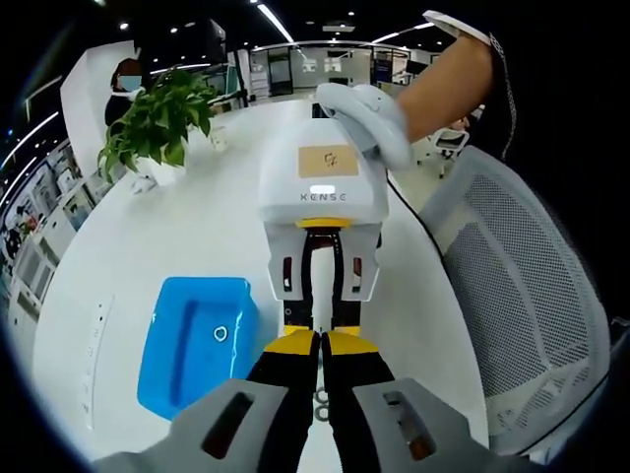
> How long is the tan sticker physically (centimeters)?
2.5 centimetres
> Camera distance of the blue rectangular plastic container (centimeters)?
21.7 centimetres
